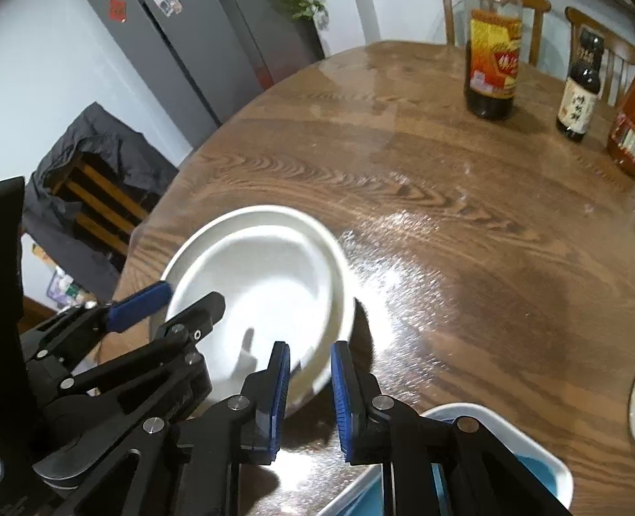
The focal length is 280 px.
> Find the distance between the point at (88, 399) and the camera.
About 0.064 m.
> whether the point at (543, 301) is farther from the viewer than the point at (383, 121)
no
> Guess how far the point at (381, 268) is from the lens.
I'd estimate 0.203 m.
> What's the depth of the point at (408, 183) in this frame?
Looks like 0.235 m.
